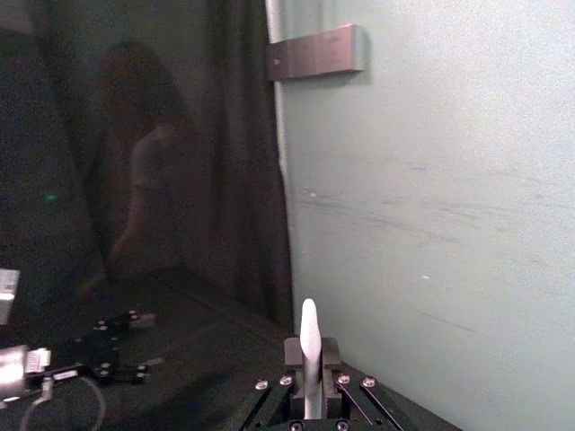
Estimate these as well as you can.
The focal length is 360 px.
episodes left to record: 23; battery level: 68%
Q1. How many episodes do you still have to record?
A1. I have 23 episodes left to record.

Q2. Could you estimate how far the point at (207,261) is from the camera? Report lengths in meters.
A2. 1.006

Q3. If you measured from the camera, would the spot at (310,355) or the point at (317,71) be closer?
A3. spot at (310,355)

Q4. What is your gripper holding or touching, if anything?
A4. It seems to be holding a slim white object with a rounded tip, pointing up.

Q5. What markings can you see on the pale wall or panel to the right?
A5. Faint dark scuffs and streaks

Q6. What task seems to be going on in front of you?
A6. It isn't clear, but it may involve doing something with a slim white object near a pale panel.

